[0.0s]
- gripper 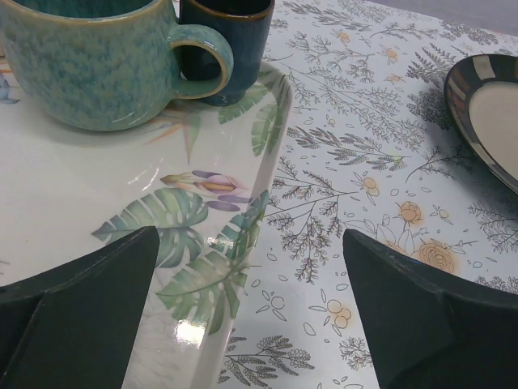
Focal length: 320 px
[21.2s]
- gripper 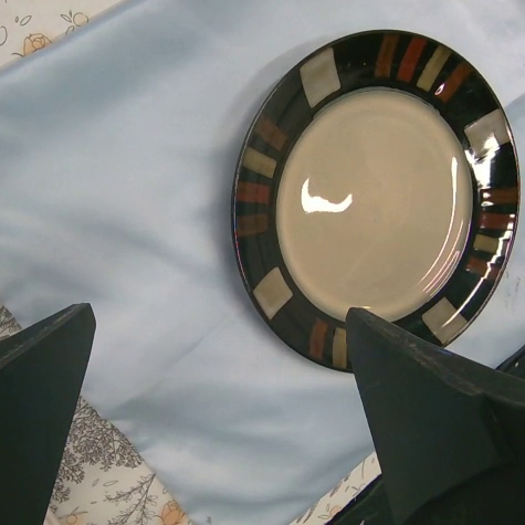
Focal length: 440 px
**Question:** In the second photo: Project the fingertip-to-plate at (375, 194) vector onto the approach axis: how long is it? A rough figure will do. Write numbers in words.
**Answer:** One hundred forty-six millimetres.

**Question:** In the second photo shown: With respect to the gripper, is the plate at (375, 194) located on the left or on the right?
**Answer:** Right.

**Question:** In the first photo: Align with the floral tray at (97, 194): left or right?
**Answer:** Left.

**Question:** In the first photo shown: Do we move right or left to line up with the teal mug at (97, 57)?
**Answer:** Left.

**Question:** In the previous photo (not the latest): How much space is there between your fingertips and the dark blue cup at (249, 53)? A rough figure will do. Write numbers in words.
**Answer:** One hundred forty-two millimetres.

